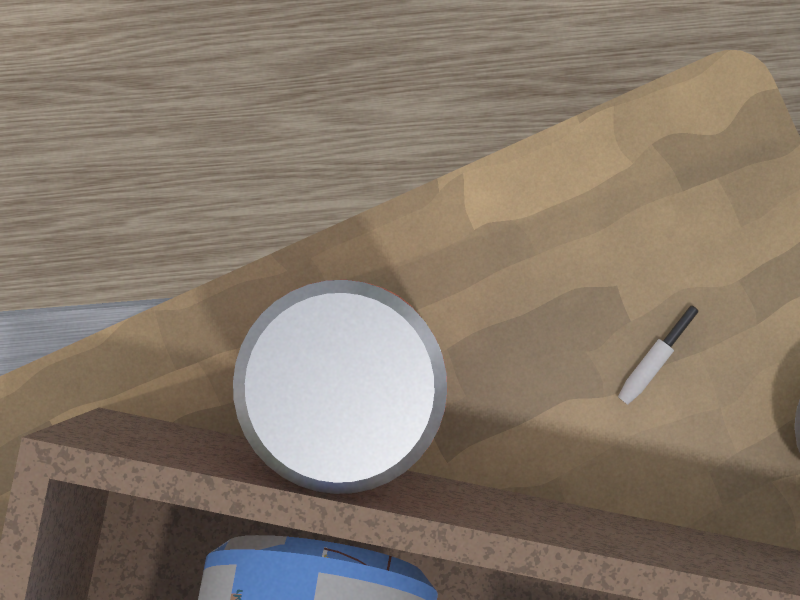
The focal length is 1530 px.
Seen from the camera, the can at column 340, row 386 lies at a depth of 46.6 centimetres.
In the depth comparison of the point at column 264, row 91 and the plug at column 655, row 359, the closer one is the plug at column 655, row 359.
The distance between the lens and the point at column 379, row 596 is 47.1 centimetres.
